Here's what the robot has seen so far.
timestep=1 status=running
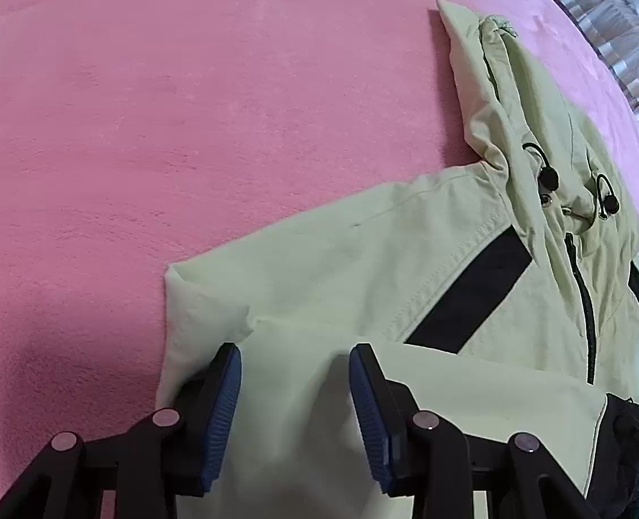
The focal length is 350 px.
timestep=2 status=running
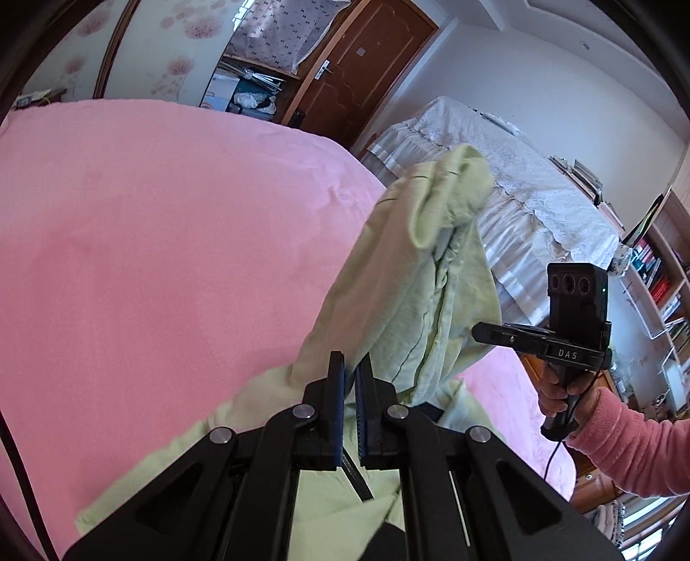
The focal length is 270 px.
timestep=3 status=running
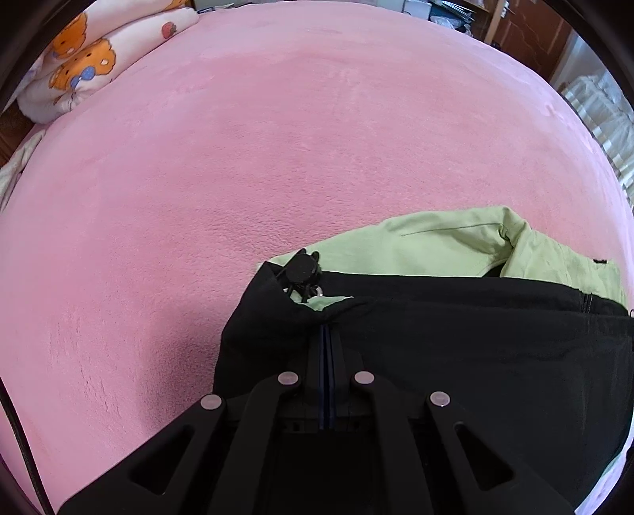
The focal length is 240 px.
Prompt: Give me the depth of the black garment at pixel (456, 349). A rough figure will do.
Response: 113mm

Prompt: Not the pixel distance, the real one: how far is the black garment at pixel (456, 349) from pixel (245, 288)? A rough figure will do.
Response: 123mm

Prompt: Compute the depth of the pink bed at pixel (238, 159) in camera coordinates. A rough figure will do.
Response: 171mm

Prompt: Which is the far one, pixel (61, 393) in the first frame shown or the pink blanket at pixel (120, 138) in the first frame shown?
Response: the pink blanket at pixel (120, 138) in the first frame shown

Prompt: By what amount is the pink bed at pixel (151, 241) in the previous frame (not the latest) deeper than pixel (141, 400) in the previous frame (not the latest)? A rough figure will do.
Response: 119mm

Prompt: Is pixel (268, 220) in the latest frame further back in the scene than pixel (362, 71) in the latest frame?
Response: nope

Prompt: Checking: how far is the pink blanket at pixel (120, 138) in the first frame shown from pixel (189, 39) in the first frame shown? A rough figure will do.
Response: 83mm

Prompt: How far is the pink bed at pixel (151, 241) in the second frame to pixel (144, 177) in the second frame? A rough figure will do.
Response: 205mm

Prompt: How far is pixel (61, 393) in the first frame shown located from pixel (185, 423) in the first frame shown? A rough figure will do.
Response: 63mm

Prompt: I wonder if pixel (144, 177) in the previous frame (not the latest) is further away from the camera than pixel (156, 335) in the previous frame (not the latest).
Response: yep

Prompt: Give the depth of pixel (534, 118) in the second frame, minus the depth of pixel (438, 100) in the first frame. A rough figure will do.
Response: 960mm

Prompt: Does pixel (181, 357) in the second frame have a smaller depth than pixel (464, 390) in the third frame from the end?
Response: nope

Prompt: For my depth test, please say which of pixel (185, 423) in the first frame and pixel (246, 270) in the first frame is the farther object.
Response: pixel (246, 270) in the first frame

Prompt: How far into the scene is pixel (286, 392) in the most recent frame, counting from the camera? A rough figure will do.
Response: 72mm

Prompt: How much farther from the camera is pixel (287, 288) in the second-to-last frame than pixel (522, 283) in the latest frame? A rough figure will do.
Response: 242mm

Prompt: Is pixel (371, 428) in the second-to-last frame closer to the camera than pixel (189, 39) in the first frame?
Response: yep

